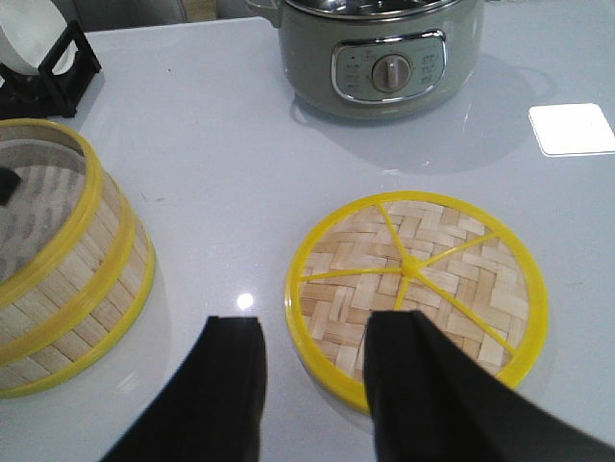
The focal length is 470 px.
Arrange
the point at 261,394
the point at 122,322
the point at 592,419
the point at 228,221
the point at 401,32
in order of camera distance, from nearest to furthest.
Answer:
the point at 261,394, the point at 592,419, the point at 122,322, the point at 401,32, the point at 228,221

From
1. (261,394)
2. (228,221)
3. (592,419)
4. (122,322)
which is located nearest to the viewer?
(261,394)

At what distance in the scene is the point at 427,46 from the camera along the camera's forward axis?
1.563 feet

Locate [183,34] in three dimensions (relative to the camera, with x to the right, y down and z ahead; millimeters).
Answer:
(-194, -295, 760)

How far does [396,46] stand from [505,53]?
241mm

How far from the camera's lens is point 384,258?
40.7 cm

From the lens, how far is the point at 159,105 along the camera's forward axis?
649 millimetres

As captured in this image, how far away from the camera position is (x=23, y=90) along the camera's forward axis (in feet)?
2.133

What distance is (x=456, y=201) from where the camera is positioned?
45.9 centimetres

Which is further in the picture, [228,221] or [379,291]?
[228,221]

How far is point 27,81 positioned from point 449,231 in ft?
1.926

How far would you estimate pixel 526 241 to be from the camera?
0.446m

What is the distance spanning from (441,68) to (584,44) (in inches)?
10.22

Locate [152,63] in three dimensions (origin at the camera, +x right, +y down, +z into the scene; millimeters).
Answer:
(-229, -236, 718)

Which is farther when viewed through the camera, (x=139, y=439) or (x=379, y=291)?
(x=379, y=291)

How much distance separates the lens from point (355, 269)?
0.409 m

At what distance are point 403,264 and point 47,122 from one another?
343mm

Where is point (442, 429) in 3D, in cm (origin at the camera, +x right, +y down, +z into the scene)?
(2.2, 3.3, 7.5)

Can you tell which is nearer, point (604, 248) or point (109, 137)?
point (604, 248)

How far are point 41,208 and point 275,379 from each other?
0.816 feet

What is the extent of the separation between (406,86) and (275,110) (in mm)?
184

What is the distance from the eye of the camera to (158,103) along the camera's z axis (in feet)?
2.140

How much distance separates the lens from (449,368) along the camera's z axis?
8.2 centimetres
